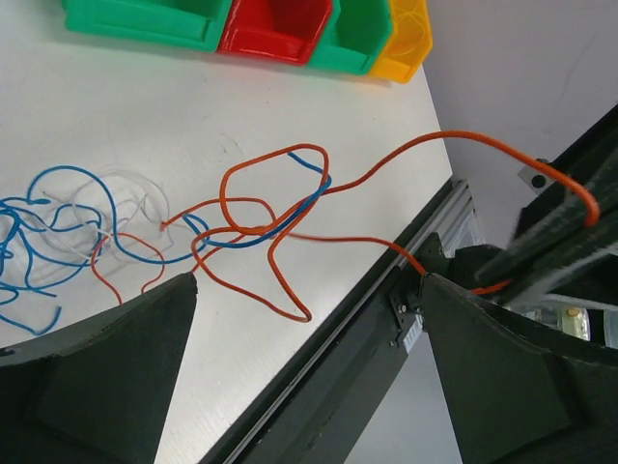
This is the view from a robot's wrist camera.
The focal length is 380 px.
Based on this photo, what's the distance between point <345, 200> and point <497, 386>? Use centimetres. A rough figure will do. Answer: 43 cm
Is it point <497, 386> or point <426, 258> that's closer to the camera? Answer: point <497, 386>
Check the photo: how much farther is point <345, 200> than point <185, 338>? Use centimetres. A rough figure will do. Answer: 37 cm
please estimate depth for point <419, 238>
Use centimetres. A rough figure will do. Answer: 65 cm
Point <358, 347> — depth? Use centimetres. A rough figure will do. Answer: 51 cm
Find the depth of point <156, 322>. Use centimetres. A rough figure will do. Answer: 11 cm
